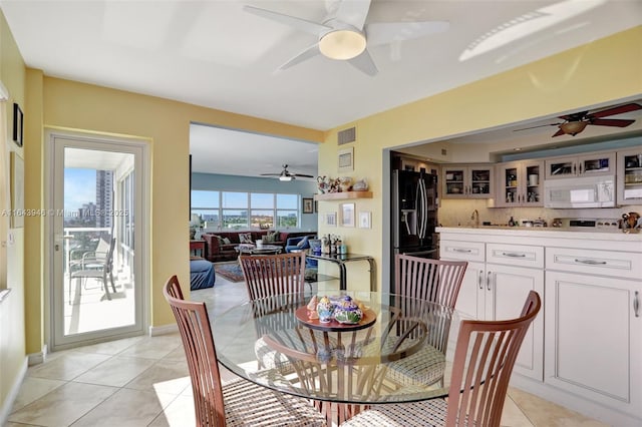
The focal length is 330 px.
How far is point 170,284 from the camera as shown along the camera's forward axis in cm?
141

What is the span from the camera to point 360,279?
14.3 ft

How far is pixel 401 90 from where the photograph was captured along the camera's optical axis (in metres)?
3.26

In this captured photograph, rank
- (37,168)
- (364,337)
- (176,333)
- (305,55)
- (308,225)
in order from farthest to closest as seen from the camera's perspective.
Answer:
(308,225), (176,333), (37,168), (305,55), (364,337)

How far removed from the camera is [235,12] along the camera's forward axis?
199 cm

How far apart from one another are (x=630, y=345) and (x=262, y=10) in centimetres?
286

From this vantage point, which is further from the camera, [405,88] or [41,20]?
[405,88]

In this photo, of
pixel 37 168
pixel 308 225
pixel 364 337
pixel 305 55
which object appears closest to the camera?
pixel 364 337

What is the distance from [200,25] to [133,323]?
2980mm

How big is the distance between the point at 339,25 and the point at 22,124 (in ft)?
8.58

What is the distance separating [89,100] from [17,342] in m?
2.15

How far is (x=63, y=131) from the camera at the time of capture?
3.12 metres

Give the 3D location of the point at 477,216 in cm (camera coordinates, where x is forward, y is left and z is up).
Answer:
(605, -288, -5)

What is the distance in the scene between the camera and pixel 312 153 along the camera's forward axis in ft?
22.4

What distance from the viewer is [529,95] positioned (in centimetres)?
268

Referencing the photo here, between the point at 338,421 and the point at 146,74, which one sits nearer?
the point at 338,421

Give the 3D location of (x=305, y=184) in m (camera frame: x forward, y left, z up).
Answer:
(11.73, 0.55, 1.01)

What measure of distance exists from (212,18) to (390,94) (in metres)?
1.92

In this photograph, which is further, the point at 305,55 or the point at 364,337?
the point at 305,55

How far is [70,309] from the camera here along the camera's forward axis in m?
3.22

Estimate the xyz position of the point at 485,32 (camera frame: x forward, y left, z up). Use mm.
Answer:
(2197, -1090, 1204)

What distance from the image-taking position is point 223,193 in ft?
33.3

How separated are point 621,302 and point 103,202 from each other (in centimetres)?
434
